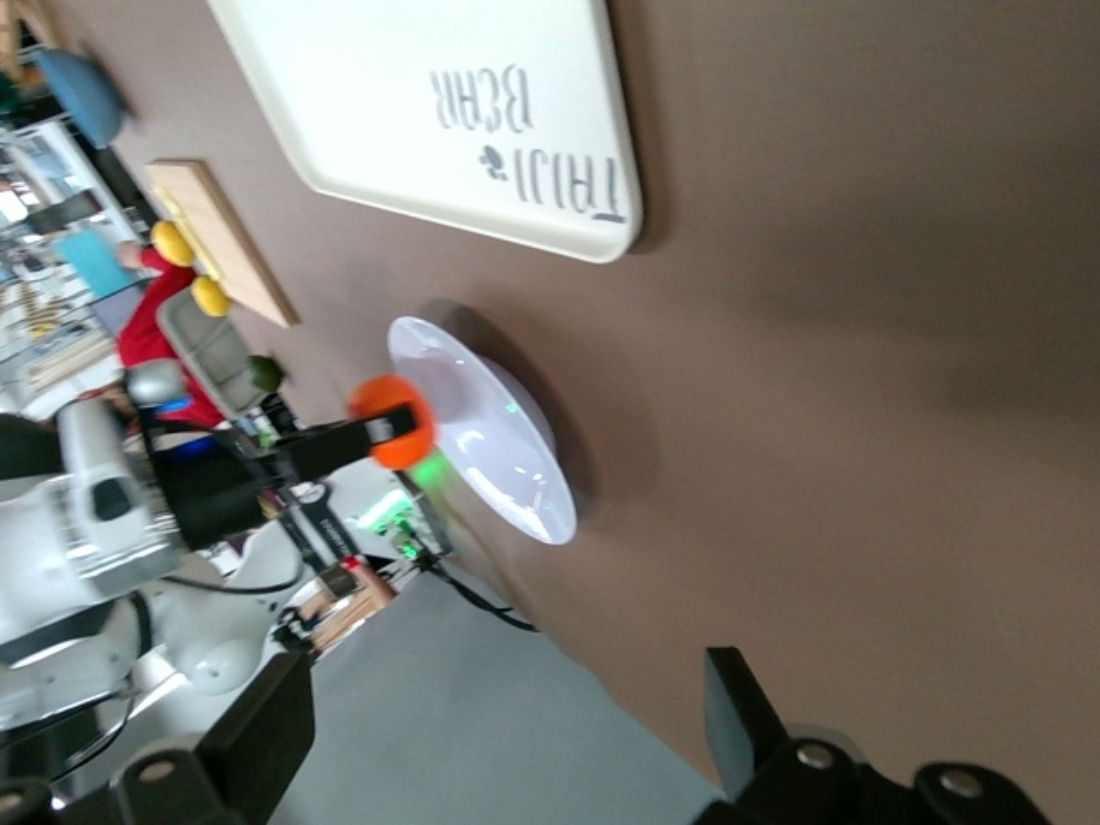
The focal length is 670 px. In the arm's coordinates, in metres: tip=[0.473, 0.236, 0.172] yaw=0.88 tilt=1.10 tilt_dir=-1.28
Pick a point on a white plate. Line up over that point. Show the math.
White plate: pixel (490, 439)
Spot straight below the gripper: (877, 313)
Offset right in the image ~ -0.232 m
Offset up in the image ~ -0.323 m
Image right, in the arm's axes = (cos(yaw), sin(yaw)) = (cos(0.88), sin(0.88)) = (0.637, 0.771)
Image up, in the arm's axes = (-sin(yaw), cos(yaw)) = (-0.771, 0.637)
Move = offset right * image right + offset up * image up = -0.232 * (0.637, 0.771) + (-0.323) * (-0.771, 0.637) = (0.101, -0.385) m
Goal = tip + move = (0.473, 0.236) + (0.101, -0.385) = (0.574, -0.149) m
Length of the move = sqrt(0.101**2 + (-0.385)**2) = 0.398 m
Already lined up (within 0.02 m)? 0.398 >= 0.02, so no
